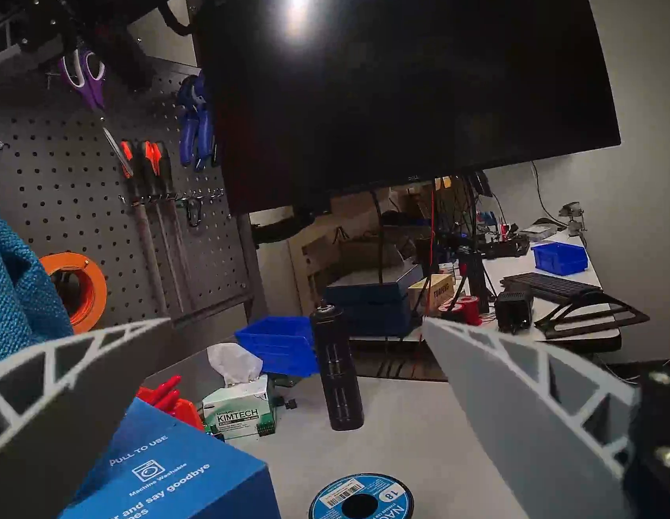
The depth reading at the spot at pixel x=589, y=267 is 49.0 inches.
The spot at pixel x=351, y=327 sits 41.6 inches from the camera.
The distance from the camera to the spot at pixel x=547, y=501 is 2.6 inches.
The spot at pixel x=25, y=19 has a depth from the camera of 6.1 inches.
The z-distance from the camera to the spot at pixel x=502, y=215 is 83.0 inches.
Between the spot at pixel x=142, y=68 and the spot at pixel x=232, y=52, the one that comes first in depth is the spot at pixel x=142, y=68.
